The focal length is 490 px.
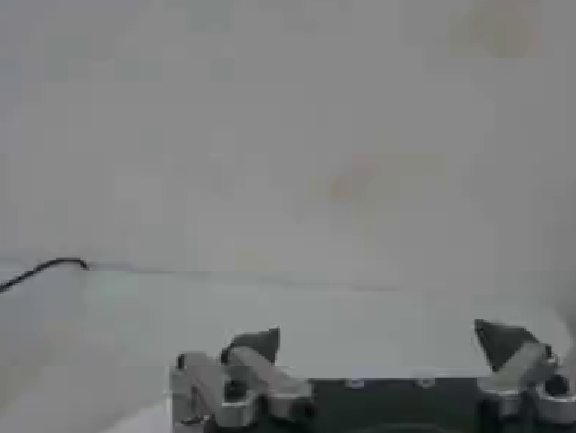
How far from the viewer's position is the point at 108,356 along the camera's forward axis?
1.744ft

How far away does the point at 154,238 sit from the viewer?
65.6 centimetres

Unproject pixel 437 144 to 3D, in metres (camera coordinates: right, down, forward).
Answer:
(0.168, -0.081, 0.535)

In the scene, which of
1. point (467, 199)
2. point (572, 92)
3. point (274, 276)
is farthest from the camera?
point (274, 276)

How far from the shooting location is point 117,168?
2.063ft

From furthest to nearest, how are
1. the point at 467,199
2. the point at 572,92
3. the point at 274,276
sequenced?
the point at 274,276 → the point at 467,199 → the point at 572,92

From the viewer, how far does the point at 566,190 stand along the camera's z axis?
522 millimetres

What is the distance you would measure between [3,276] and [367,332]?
0.474 meters

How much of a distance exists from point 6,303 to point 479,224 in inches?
22.35

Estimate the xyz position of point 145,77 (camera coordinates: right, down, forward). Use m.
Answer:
(-0.156, -0.155, 0.578)

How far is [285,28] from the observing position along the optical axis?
20.61 inches

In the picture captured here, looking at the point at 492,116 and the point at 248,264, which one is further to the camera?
the point at 248,264

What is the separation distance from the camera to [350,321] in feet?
1.870

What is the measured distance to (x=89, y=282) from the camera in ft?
2.174

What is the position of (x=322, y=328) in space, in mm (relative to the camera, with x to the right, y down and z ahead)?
(40, 128, 560)

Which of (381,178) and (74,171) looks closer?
(381,178)

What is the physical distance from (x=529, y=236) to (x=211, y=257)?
1.305ft

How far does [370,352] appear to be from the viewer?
0.516m

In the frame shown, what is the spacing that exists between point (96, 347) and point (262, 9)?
15.50 inches

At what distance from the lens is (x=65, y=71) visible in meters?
0.597

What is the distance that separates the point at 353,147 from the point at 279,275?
0.194 m

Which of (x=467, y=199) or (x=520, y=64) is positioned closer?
(x=520, y=64)

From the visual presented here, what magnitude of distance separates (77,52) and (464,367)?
54.5cm
